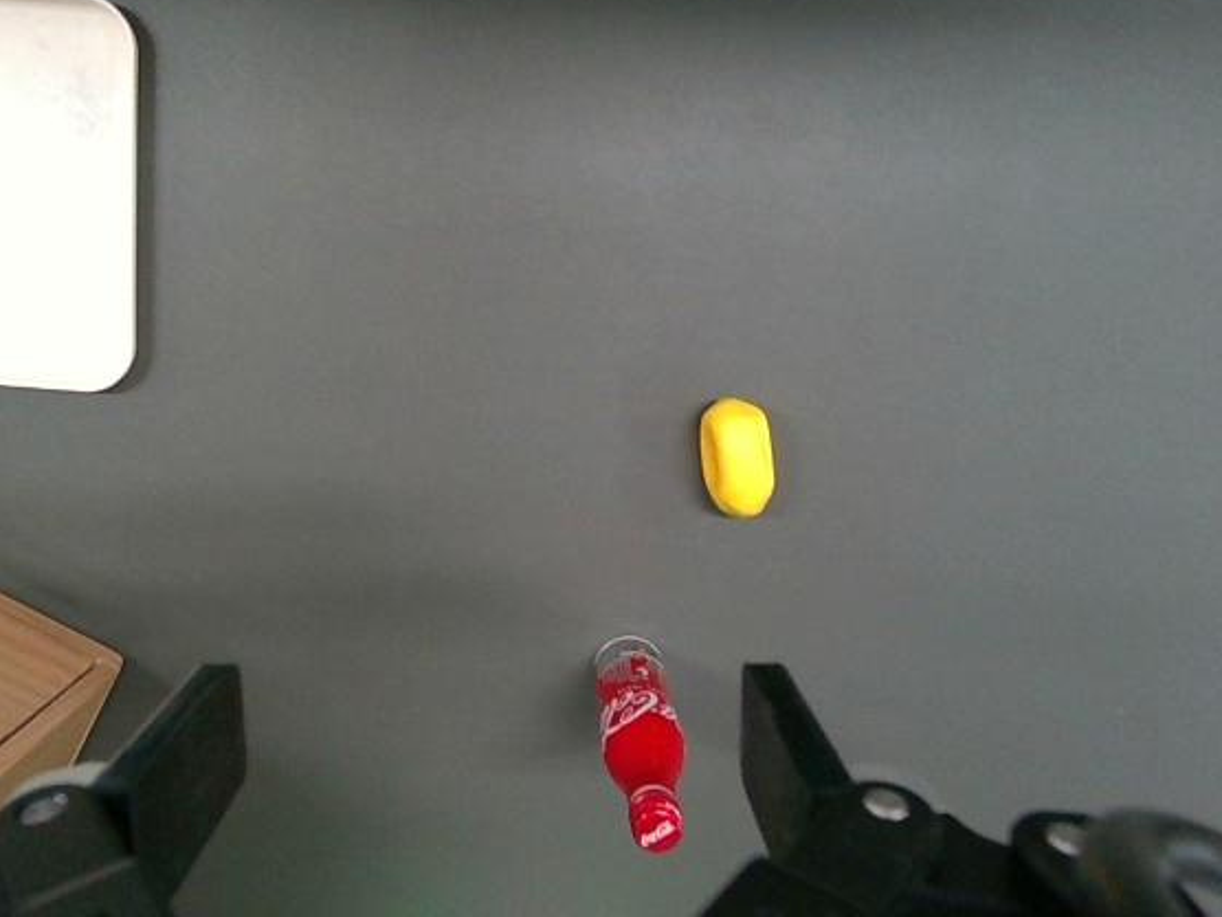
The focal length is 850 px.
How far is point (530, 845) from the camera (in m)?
0.660
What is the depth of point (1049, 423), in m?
0.608
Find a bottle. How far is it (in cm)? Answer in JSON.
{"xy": [640, 731], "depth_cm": 51.2}
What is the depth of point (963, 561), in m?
0.624
